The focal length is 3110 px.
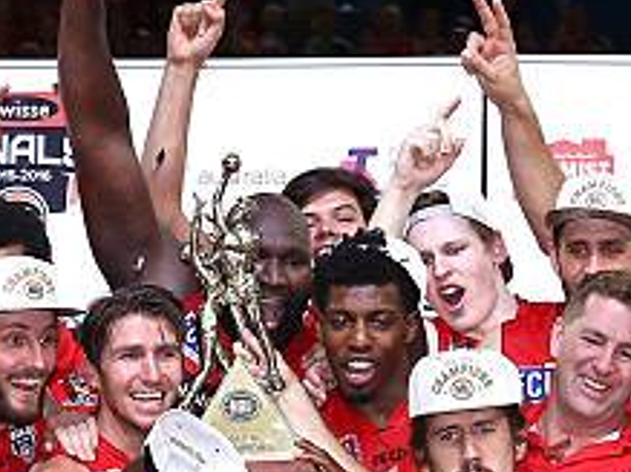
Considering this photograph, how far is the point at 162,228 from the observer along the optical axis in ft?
29.5

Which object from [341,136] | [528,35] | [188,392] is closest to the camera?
[188,392]

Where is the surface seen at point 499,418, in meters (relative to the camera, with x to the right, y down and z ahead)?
(0.44, 0.43, 7.34)

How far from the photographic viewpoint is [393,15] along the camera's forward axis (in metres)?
13.2

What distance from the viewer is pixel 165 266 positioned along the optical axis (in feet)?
29.2

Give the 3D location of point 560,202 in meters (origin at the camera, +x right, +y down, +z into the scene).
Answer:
(0.68, -0.09, 8.70)

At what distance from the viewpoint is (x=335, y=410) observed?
8324 millimetres

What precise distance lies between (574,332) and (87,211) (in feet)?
5.64

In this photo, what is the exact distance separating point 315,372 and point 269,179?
1.77 meters

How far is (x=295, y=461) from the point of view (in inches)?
292

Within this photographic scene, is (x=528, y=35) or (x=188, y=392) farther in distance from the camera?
(x=528, y=35)

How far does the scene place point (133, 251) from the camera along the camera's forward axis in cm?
893

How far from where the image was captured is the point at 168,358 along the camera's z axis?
7.77m

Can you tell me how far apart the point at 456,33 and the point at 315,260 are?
18.0ft

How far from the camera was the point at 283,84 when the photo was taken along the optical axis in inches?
401

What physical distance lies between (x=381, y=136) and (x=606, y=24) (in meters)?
4.04

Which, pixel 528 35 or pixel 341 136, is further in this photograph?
pixel 528 35

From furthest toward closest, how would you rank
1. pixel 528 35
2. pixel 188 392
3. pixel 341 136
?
pixel 528 35 > pixel 341 136 > pixel 188 392

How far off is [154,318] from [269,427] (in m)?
0.52

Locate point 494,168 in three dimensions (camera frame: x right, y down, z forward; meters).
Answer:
(0.58, -0.22, 10.09)

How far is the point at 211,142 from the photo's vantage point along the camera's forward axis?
10149 millimetres

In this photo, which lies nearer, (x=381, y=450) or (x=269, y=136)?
(x=381, y=450)

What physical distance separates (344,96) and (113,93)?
148 cm
